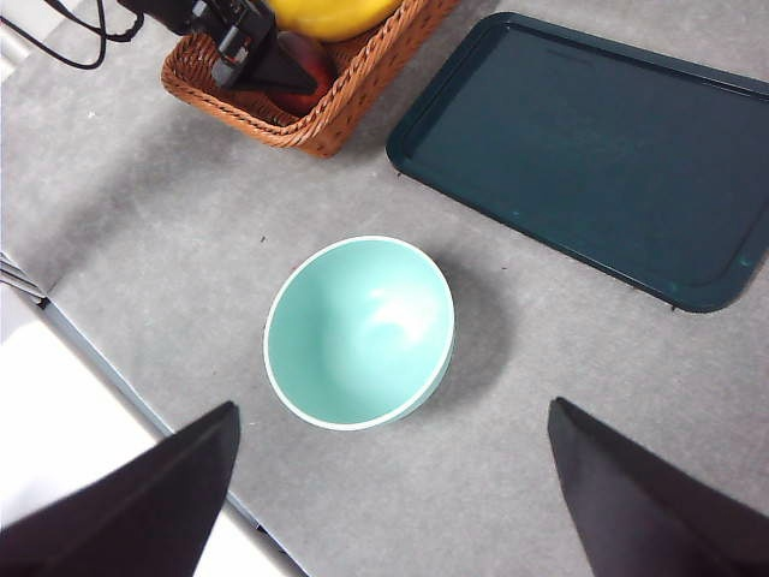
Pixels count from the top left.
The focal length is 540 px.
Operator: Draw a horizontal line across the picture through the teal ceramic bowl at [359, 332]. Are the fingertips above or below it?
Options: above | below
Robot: below
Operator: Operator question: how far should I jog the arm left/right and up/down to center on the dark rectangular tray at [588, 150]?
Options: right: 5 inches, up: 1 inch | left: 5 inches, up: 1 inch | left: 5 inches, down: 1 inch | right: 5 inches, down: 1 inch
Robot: right: 5 inches, up: 1 inch
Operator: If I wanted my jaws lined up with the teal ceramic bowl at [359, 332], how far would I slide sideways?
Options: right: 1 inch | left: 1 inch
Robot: left: 1 inch
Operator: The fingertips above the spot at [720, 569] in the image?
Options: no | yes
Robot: yes
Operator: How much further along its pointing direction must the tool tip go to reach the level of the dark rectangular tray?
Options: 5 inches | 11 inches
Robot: 11 inches
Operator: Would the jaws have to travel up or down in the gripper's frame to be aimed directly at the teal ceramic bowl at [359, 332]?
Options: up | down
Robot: down
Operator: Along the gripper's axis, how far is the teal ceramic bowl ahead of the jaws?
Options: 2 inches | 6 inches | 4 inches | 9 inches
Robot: 9 inches
